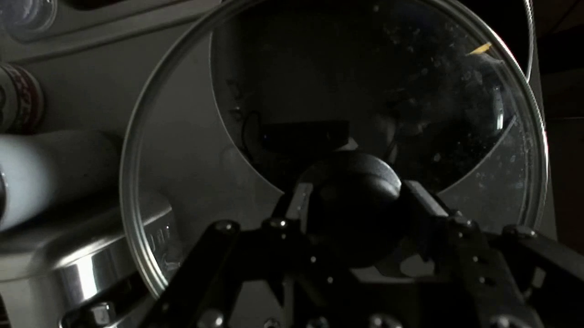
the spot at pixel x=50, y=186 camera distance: 303mm
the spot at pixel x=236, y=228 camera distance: 120mm
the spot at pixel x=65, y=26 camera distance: 423mm
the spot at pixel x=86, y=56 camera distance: 425mm
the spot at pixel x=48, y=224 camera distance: 304mm
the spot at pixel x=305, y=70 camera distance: 201mm
